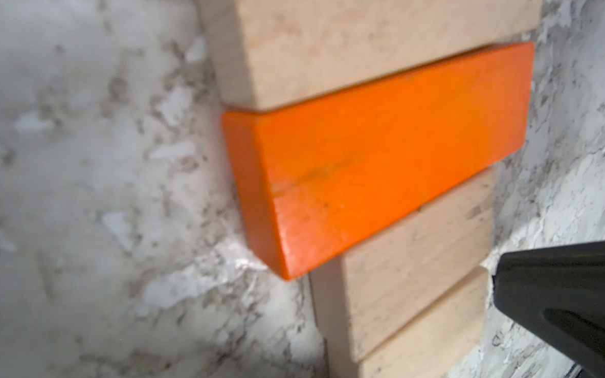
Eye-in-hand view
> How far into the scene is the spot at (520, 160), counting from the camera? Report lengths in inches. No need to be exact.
5 inches
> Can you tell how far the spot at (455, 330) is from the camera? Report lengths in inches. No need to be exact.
4 inches
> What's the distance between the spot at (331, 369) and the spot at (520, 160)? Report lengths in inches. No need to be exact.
4 inches
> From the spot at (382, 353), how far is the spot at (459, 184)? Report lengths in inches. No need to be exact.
2 inches
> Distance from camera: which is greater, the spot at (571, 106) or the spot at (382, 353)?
The spot at (571, 106)
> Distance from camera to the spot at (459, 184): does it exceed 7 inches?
No
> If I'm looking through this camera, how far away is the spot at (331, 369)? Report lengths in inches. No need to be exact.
4 inches
